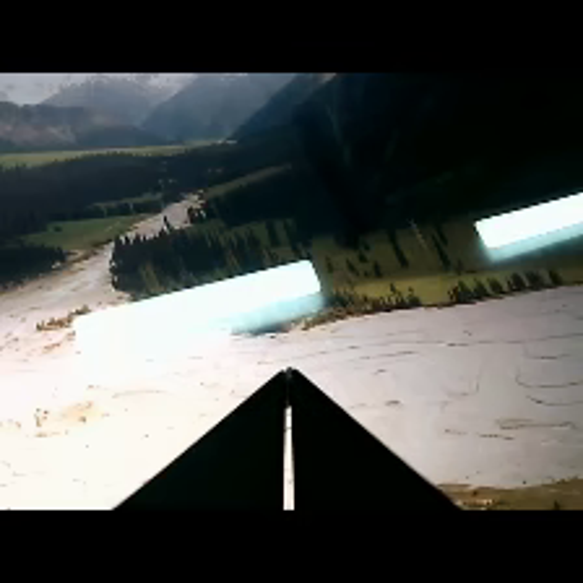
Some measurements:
Question: Find out if the spot at (50, 157) is farther than 40 centimetres from the camera
Answer: yep

Question: Could you estimate how far the spot at (193, 186) is from the camera (cm)?
Answer: around 65.5 centimetres

Question: How far is the spot at (81, 378) from where the picture was taken (cm)?
Answer: around 52.1 centimetres

Question: For the log: distance between the spot at (204, 342) and the spot at (193, 186) (cm)?
Answer: around 18.5 centimetres

Question: What depth does the camera see the spot at (303, 251) at (cm)?
Answer: around 62.6 centimetres

Question: Camera distance of the spot at (204, 342) (cm)?
Answer: around 56.0 centimetres

Question: what depth is the spot at (131, 365) at
(in cm)
Answer: around 53.6 centimetres

Question: Can you tell if the spot at (219, 282) is more than 44 centimetres away from the camera?
Answer: yep

